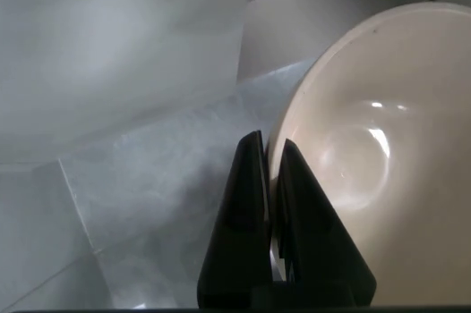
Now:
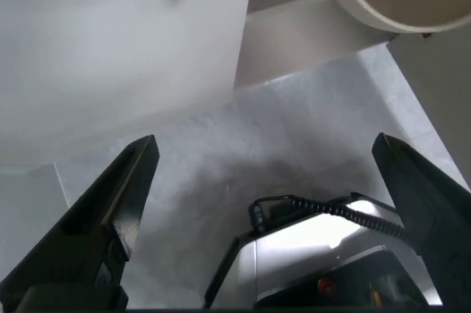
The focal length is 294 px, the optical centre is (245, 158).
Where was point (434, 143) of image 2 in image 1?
hidden
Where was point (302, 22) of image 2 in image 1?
[306, 11]
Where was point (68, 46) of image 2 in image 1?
[60, 44]
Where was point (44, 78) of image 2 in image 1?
[38, 76]
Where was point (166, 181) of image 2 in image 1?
[170, 175]
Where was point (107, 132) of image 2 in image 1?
[110, 128]
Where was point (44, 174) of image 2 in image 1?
[49, 171]
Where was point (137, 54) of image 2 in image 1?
[133, 49]
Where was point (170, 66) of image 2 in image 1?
[169, 61]
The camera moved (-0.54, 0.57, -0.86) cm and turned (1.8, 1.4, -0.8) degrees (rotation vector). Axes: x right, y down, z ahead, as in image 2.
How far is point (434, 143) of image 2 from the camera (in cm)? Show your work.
Same point in image 1: hidden, so can't triangulate
Depth by eye ≈ 79.2 cm
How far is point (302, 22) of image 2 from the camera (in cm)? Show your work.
Same point in image 1: (306, 11)
Lens distortion: small
Corrected for the turn = (306, 11) rotated by (-1.8, -1.4, 0.8) degrees = (300, 24)
Disparity in x = 300 − 302 = -2 px, too small to triangulate
Depth by eye ≈ 63.5 cm
